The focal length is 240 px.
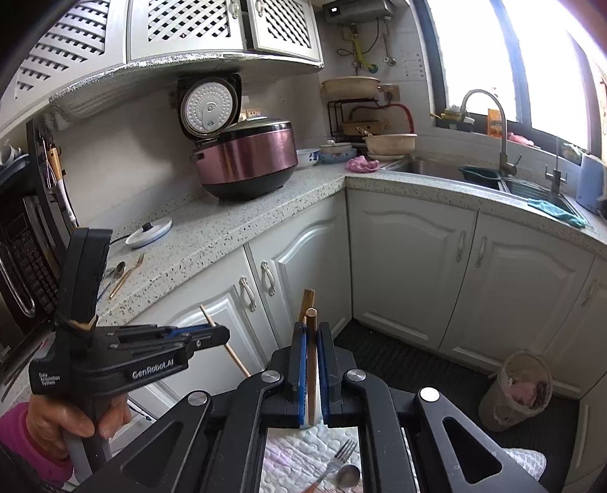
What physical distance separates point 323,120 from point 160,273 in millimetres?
1046

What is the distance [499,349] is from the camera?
2.005ft

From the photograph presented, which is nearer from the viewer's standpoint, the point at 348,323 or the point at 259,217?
the point at 259,217

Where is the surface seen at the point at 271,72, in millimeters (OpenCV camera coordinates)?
(-132, -735, 781)

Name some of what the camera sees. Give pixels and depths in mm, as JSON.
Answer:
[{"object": "spoon", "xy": [120, 266], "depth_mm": 403}, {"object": "darker brown chopstick", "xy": [312, 323], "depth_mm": 116}, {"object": "rice cooker", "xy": [247, 159], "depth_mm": 565}, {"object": "fork", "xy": [342, 455], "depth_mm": 266}]

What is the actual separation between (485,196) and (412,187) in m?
0.22

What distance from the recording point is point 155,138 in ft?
2.18

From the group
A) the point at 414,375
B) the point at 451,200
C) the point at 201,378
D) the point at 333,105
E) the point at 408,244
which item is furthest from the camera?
the point at 333,105

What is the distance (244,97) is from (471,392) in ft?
5.33

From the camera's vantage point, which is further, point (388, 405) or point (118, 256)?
point (118, 256)

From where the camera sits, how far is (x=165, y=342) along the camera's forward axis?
138 mm

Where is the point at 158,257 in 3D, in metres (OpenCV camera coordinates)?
(-0.312, 0.016, 0.437)

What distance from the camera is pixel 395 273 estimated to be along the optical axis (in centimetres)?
83.6

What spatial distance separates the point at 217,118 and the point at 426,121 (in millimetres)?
962

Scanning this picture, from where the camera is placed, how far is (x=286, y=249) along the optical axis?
2.138 ft

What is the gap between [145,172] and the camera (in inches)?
26.49

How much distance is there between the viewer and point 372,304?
3.274 ft

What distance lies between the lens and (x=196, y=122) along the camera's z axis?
0.67 meters
